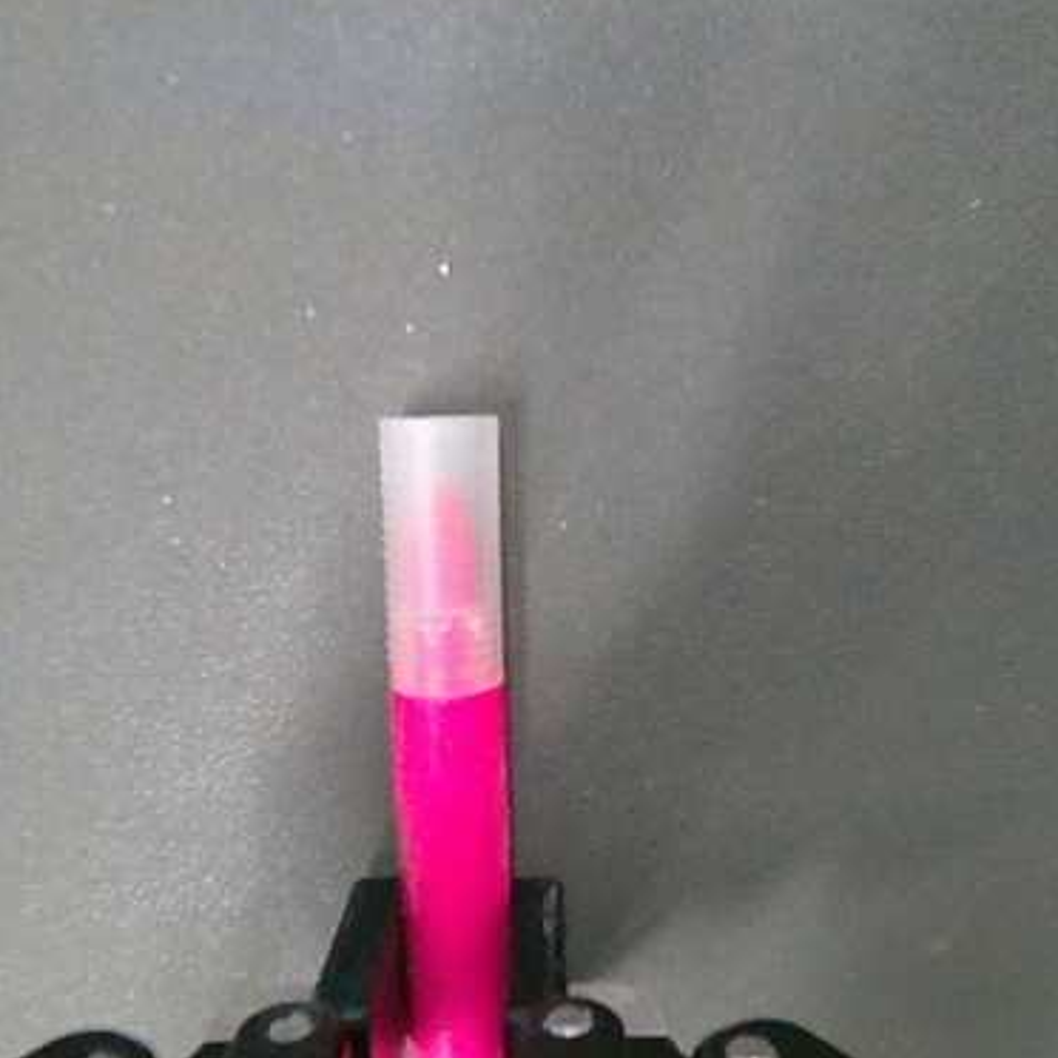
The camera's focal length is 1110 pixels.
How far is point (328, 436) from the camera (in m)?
0.152
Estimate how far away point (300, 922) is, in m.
0.164
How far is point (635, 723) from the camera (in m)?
0.155
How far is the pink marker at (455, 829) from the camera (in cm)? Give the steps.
Real span ~ 1.5 cm
Edge pixels: (399, 832), (510, 828)
Span in pixels = sqrt((510 - 399)**2 + (832 - 828)**2) = 111 px
Depth = focal length * real span / span in pixels = 1110 * 1.5 / 111 = 15.0 cm
